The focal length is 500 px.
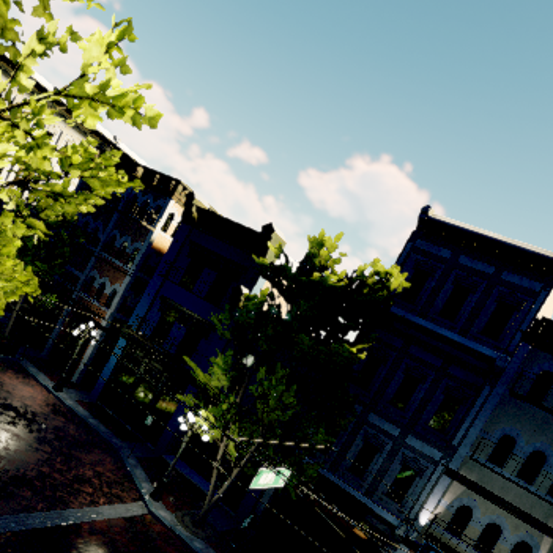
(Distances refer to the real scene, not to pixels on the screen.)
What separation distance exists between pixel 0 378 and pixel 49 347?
20.8ft

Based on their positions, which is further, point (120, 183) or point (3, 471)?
point (3, 471)

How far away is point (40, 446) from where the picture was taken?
54.2 feet

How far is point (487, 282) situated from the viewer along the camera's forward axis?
18.9 meters

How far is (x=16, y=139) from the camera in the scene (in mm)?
4009

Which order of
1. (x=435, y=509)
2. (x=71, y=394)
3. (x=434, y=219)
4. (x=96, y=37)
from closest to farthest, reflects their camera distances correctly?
1. (x=96, y=37)
2. (x=435, y=509)
3. (x=434, y=219)
4. (x=71, y=394)

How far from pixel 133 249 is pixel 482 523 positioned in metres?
20.4

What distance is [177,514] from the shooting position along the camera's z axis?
16.7 m

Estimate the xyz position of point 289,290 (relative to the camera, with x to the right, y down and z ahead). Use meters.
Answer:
(0.41, 0.65, 18.86)

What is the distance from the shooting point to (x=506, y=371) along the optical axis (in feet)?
58.2

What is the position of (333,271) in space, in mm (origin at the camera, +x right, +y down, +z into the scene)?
(1825, -25, 17212)

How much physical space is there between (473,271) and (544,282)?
2.28 m

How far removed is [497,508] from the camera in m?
16.5

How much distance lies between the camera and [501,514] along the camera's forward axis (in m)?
16.3

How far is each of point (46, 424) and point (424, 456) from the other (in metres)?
14.4

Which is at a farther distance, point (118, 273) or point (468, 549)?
point (118, 273)

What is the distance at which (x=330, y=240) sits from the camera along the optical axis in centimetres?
1713

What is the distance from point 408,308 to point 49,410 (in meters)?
15.4

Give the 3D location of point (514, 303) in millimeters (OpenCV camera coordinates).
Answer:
(8273, 1107, 18502)

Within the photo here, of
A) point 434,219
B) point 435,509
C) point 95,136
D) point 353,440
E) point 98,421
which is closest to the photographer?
point 435,509

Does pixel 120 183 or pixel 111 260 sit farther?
pixel 111 260

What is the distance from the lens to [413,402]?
1894 cm

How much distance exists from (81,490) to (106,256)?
15026 millimetres
